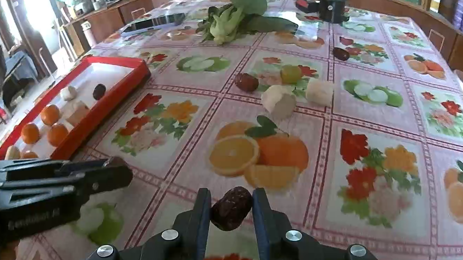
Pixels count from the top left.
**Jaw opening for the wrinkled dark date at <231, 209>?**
roughly 0.016 m

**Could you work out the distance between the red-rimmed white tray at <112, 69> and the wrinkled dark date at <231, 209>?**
roughly 0.348 m

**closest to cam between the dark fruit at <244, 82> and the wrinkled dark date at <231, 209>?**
the wrinkled dark date

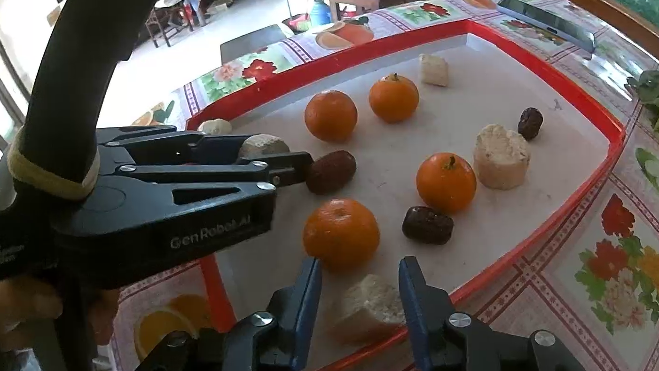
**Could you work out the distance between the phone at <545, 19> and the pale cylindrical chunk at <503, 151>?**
roughly 0.343 m

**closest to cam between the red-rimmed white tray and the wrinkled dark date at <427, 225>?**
the wrinkled dark date

